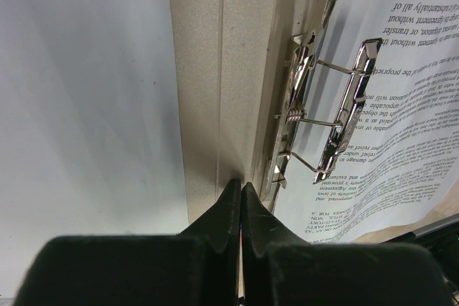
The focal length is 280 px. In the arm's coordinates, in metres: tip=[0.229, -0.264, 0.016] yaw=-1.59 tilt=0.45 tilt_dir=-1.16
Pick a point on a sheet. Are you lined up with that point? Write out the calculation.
Sheet: pixel (437, 84)
Spot straight below the gripper: (236, 183)
Gap right in the picture ≈ 0.130 m
Gap up in the picture ≈ 0.038 m
Picture right, in the arm's axes = (cos(yaw), sin(yaw)) = (cos(-1.59), sin(-1.59)) = (-0.019, -1.000)
Picture up, in the arm's axes = (-sin(yaw), cos(yaw)) = (1.000, -0.019)
Move = gap right × picture right + gap up × picture up = 0.130 × (-0.019, -1.000) + 0.038 × (1.000, -0.019) = (0.036, -0.131) m
Goal = tip + move = (0.229, -0.264) + (0.036, -0.131) = (0.265, -0.395) m
Distance to move = √(0.036² + (-0.131)²) = 0.136 m
Lined up (within 0.02 m)? 0.136 ≥ 0.02, so no
